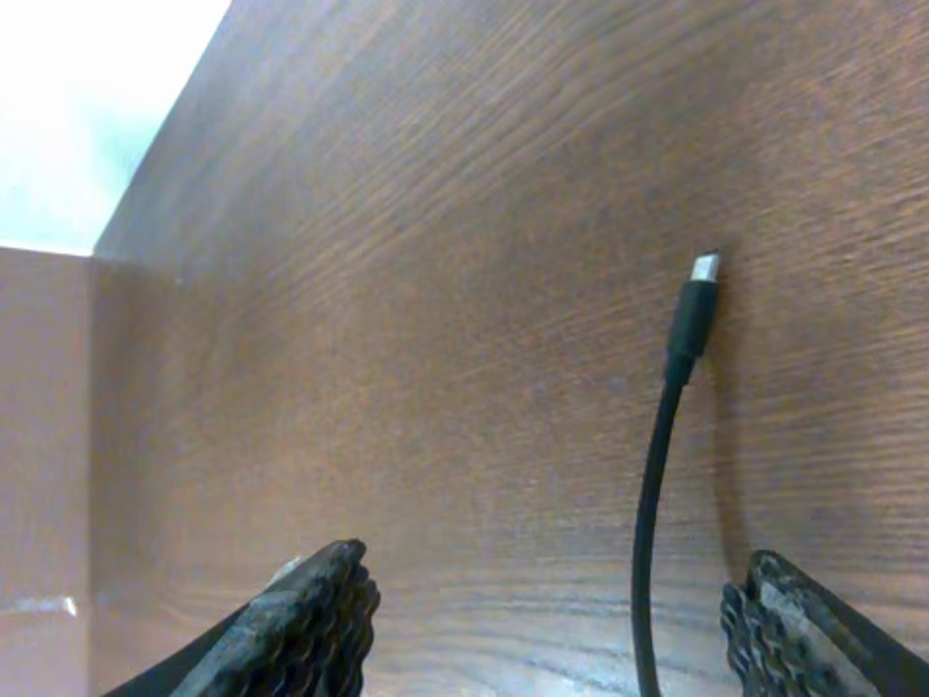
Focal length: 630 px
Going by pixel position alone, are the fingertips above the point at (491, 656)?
Yes
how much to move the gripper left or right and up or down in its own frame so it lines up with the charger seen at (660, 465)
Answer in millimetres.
Right: 26 millimetres and down: 22 millimetres
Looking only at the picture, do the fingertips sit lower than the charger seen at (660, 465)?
Yes
